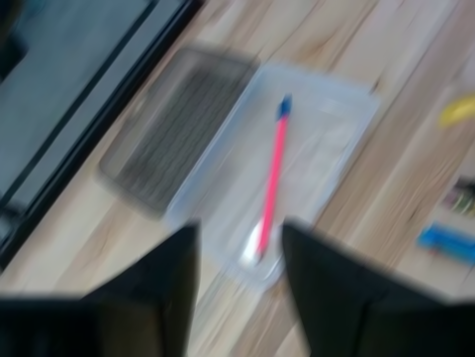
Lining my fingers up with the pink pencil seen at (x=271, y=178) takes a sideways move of 2.0 inches right.
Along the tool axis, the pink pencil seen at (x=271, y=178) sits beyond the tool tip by 8.7 inches.
